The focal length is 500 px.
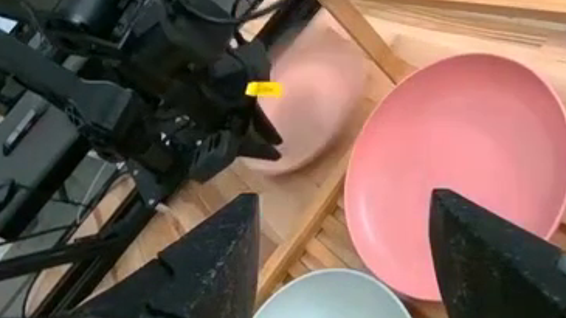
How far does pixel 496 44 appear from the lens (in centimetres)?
47.5

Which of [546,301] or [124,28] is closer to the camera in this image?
[546,301]

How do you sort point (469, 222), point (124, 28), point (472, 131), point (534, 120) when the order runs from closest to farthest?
1. point (469, 222)
2. point (534, 120)
3. point (472, 131)
4. point (124, 28)

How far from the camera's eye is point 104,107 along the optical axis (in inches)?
25.12

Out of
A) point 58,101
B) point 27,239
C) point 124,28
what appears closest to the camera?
point 124,28

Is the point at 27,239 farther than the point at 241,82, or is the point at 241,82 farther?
the point at 27,239

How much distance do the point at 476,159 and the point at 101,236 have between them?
553 millimetres

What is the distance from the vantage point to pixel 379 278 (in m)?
0.38

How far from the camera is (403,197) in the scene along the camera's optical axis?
0.42 meters

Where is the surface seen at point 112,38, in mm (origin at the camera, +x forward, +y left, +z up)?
(454, 155, 110)

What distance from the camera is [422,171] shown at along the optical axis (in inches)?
16.37

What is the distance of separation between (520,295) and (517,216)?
300 millimetres

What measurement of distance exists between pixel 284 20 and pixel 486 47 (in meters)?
0.37

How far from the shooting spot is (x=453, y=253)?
0.09m

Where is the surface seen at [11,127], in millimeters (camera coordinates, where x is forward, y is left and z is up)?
(1313, 702, 82)

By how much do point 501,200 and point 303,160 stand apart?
0.26m

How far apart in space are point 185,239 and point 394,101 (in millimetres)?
377

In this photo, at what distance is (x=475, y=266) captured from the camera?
8.2 centimetres

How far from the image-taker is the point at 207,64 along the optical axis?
1.485 ft

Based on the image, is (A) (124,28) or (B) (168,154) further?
(B) (168,154)

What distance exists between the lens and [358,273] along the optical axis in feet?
1.28

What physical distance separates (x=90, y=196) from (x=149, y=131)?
0.28 m

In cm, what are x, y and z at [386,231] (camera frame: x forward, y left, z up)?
(41.4, -8.5, -5.9)
